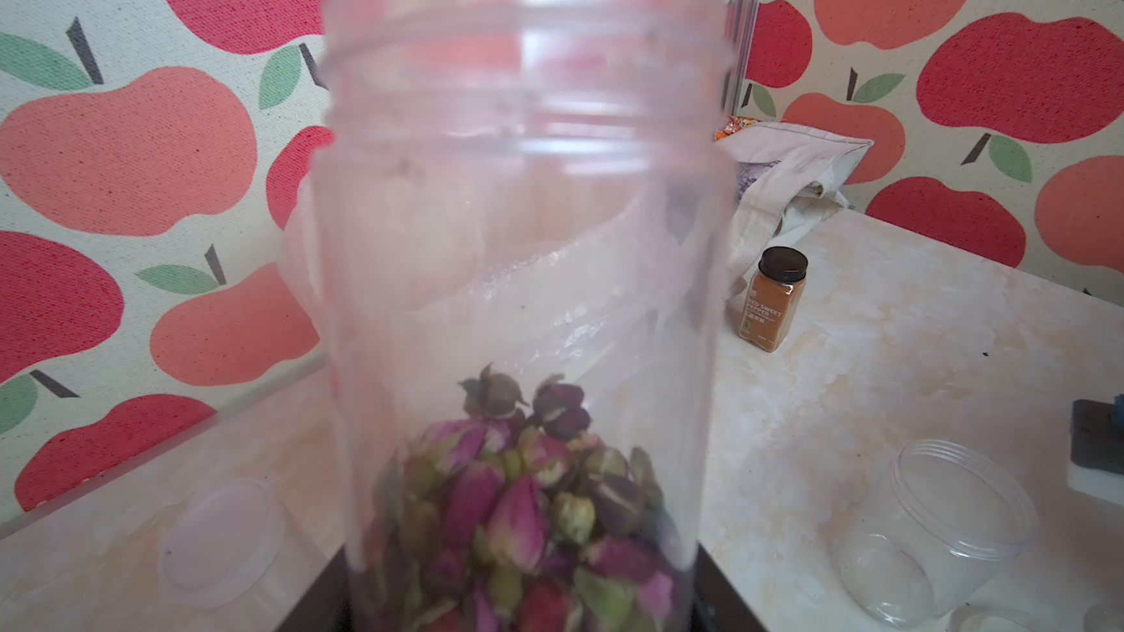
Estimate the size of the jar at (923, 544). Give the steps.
True size ≈ 13.2 cm
Edge pixels: (868, 612), (992, 462)
Size in pixels = √((992 − 868)² + (612 − 462)²) = 195 px
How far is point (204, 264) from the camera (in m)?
0.464
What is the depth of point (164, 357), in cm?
47.7
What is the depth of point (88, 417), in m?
0.456
